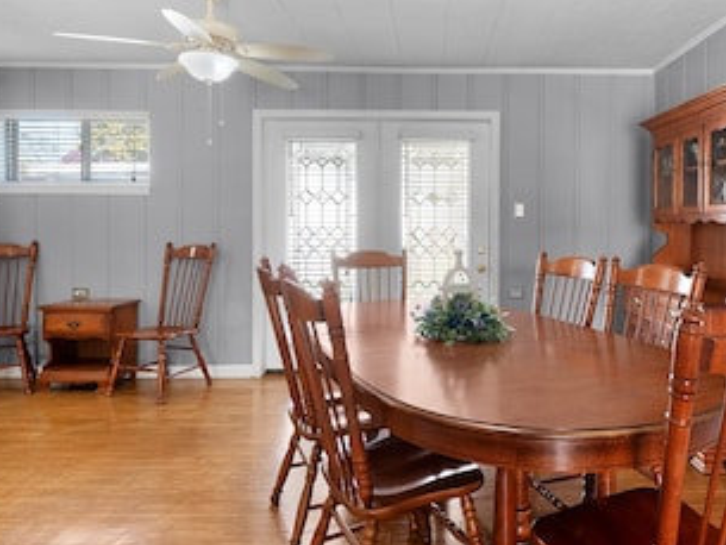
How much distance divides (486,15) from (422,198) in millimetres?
1645

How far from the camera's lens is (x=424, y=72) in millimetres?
4860

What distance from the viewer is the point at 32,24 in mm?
4205

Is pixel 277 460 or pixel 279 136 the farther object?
pixel 279 136

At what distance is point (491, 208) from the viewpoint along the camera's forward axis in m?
4.86

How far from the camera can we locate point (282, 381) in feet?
16.2

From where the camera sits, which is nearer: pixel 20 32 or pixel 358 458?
pixel 358 458

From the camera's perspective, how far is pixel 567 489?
112 inches

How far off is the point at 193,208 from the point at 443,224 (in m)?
1.99

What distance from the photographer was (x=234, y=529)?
2.61 metres

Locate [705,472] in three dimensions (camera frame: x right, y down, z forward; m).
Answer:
(1.67, 0.96, 2.87)

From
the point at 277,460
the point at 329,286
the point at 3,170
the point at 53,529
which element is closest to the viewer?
the point at 329,286

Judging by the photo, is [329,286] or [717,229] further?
[717,229]

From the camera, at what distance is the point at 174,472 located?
3.23 m

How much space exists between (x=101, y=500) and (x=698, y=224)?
150 inches

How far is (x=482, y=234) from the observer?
16.0 ft

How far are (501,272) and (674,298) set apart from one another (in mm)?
2783

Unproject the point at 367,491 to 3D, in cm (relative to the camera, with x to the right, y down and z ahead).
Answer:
(3, 57, 167)

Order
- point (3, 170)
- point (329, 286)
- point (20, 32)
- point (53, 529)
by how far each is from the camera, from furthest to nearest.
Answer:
point (3, 170)
point (20, 32)
point (53, 529)
point (329, 286)

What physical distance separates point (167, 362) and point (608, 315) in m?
3.63

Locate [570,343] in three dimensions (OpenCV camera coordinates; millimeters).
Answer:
(741, 248, 2124)

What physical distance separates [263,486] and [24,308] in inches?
118

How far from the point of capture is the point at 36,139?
5294mm
